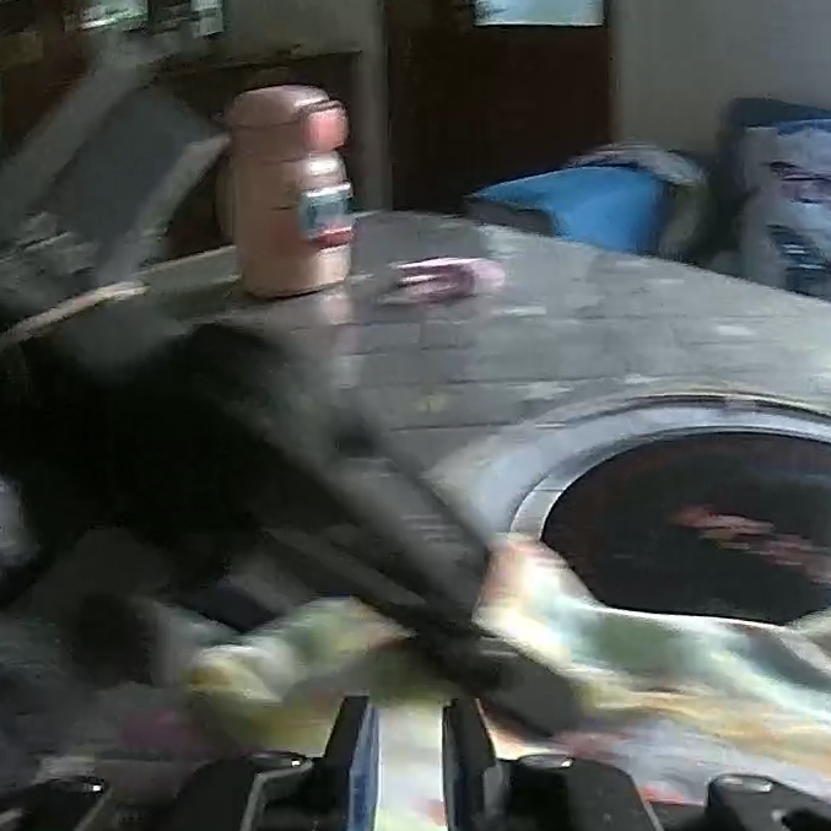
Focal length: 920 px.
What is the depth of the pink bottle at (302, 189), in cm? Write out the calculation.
Physical size ≈ 9.1 cm
Endpoints: (227, 194), (349, 186)
Apparent size = √((349 − 227)² + (194 − 186)²) = 122 px
Distance from the camera = focal length × physical size ÷ apparent size = 920 × 9.1 ÷ 122 = 68.6 cm
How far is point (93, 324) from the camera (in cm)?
17.7
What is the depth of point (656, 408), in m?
0.470
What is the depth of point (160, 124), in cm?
20.2
